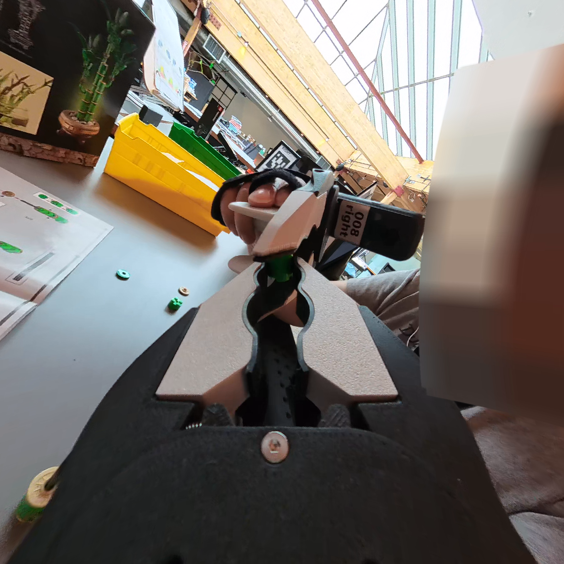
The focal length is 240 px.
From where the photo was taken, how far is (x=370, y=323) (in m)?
0.086

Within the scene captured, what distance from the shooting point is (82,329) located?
0.228 m

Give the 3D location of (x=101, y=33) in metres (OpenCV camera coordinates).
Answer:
(-0.251, -0.345, 0.329)

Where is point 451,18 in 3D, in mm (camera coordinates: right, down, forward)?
(2959, -4588, 4127)

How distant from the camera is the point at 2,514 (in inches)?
5.07

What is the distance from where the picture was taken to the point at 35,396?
172 millimetres

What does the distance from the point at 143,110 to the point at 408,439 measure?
1.240m

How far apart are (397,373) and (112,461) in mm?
74

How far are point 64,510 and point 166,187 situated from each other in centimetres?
57.8

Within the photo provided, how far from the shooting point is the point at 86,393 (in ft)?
0.636

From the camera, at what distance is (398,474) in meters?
0.046

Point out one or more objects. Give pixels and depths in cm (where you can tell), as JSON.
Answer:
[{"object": "instruction booklet", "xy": [36, 238], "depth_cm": 26.6}, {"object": "green round plate", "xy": [123, 274], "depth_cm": 31.1}, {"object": "tan ring", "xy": [183, 290]}]

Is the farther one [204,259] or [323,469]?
[204,259]

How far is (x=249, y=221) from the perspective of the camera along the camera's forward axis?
0.658 ft

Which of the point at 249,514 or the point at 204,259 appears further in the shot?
the point at 204,259

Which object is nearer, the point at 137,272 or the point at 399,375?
the point at 399,375

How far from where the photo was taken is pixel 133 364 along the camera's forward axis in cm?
7.3

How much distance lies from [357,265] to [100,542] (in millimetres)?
4355
